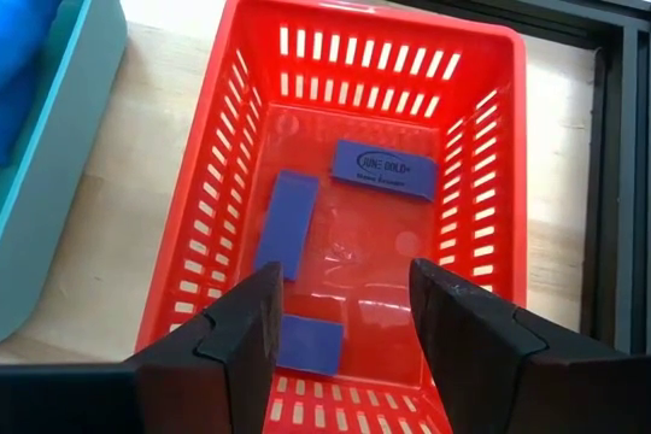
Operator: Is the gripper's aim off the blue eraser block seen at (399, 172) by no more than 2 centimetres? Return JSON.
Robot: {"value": false}
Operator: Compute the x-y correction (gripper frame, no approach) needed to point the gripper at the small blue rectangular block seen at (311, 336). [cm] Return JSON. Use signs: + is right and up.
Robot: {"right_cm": -1.2, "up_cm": -5.0}
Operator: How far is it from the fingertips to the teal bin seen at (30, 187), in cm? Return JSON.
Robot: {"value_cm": 11.8}
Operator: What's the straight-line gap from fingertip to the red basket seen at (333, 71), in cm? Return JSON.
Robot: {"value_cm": 10.8}
